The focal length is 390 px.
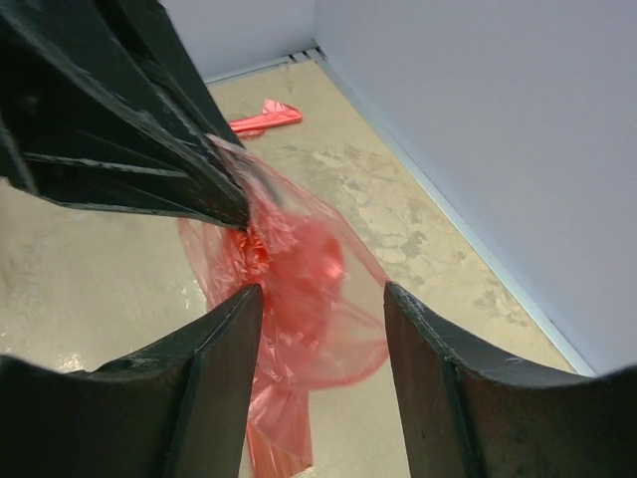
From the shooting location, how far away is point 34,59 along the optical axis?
10.1 cm

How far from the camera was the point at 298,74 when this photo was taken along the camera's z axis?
27.22 inches

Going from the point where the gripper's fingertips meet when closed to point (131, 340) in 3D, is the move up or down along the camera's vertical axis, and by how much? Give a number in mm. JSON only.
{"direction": "down", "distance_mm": 88}

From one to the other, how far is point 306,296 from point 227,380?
0.056 metres

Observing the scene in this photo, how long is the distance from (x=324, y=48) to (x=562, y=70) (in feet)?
1.506

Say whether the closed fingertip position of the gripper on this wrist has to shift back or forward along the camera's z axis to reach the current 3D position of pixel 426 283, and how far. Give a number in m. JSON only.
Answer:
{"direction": "forward", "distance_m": 0.376}

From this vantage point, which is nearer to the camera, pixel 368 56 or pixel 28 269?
pixel 28 269

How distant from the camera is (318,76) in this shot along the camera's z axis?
0.696 meters

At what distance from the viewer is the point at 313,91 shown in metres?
0.675

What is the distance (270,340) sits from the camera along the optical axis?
159 mm

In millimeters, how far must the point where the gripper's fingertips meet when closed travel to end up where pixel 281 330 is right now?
24

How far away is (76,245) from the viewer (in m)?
0.479

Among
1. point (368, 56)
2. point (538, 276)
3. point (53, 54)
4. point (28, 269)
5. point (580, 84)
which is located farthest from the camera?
point (368, 56)

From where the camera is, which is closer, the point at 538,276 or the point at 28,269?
the point at 28,269

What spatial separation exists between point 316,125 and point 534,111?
1.053 feet

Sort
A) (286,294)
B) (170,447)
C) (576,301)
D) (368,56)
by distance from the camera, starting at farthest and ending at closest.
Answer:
(368,56), (576,301), (286,294), (170,447)

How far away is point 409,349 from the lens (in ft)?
0.352

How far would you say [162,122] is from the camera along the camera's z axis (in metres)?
0.110

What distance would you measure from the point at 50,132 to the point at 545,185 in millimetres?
501

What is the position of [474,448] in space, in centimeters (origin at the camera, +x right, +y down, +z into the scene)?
(2.4, 3.3, 6.3)

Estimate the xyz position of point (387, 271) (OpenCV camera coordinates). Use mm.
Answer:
(82, 35, 525)

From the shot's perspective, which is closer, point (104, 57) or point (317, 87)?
point (104, 57)

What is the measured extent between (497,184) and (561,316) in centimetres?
19.8

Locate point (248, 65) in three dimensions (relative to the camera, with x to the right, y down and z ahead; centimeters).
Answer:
(-14.3, -32.9, 71.2)

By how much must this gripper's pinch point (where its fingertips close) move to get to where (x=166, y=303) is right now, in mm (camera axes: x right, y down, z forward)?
(-187, 51, 312)

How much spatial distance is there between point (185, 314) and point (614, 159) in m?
0.495

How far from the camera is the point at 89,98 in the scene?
0.110m
